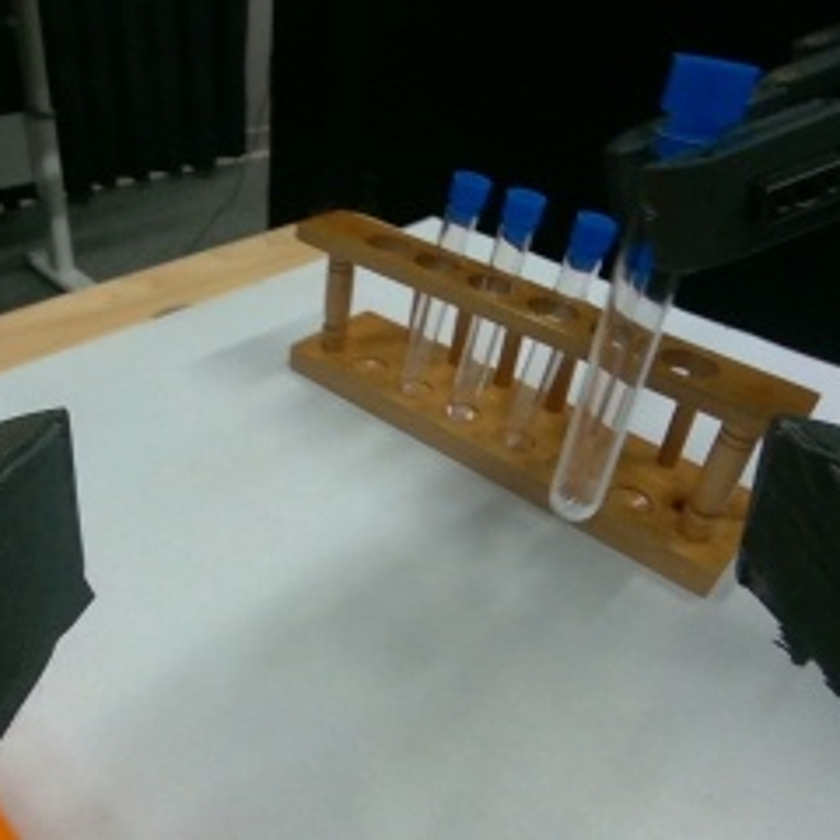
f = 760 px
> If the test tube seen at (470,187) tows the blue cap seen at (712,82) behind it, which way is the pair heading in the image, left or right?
left
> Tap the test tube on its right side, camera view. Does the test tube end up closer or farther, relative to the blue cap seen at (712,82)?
farther
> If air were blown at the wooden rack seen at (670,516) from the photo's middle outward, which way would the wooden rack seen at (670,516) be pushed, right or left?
right
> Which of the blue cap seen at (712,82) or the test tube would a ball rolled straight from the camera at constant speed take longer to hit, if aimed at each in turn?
the test tube
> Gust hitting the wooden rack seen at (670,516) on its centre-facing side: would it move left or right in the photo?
right
